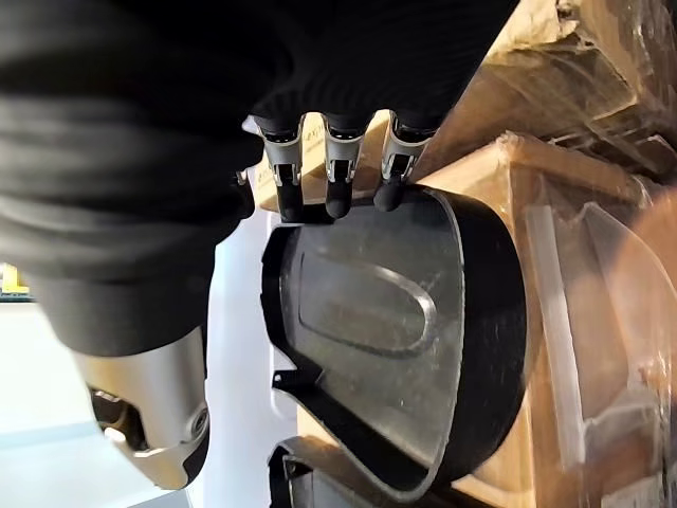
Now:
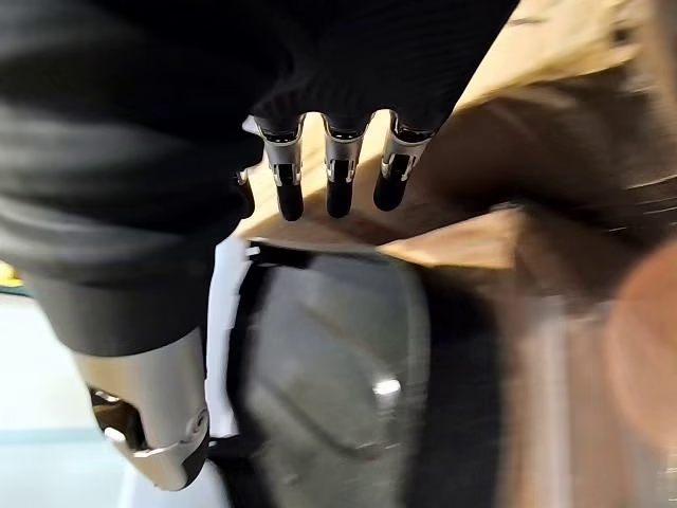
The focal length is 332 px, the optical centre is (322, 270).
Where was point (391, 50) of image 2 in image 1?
on the gripper
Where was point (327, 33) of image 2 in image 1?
on the gripper
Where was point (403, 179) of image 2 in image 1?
on the gripper
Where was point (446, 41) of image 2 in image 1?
on the gripper
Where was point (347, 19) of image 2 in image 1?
on the gripper
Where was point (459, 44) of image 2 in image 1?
on the gripper
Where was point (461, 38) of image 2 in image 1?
on the gripper
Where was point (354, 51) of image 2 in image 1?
on the gripper
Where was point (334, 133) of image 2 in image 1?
on the gripper
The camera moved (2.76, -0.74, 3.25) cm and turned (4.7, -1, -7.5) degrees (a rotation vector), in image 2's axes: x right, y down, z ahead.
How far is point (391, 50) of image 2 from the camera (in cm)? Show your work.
Match in image 1: it moves with the camera, so can't triangulate
Depth ~ 6.6 cm
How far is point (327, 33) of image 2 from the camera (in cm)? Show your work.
Match in image 1: it moves with the camera, so can't triangulate
Depth ~ 5.9 cm
